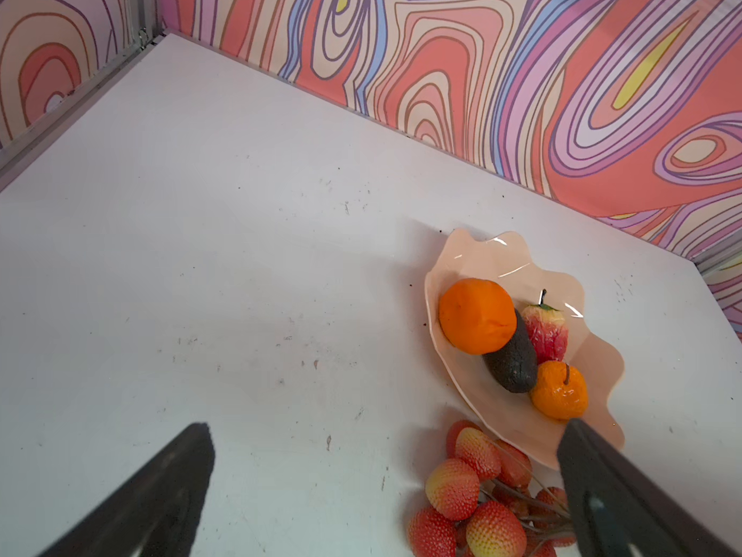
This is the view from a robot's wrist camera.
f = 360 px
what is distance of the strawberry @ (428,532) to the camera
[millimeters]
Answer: 268 millimeters
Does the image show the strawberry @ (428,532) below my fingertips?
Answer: yes
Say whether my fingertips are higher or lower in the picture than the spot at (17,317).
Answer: lower
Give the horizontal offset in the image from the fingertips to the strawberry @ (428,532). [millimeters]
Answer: right: 38 millimeters
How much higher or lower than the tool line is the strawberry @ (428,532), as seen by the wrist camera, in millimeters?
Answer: down: 214 millimeters
